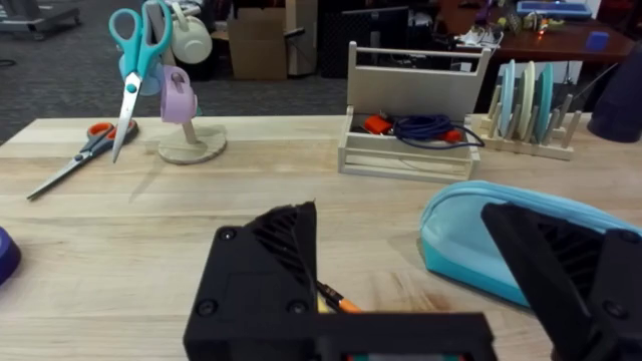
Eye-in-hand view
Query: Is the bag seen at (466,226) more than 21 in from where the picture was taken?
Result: No.
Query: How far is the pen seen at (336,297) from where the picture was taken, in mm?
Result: About 338 mm.
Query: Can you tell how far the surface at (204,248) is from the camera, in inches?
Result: About 15.7 in.
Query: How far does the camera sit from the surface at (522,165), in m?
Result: About 0.526 m.
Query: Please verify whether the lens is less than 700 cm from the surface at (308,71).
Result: Yes.
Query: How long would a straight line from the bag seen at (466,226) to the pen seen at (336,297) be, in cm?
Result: About 13.7 cm.
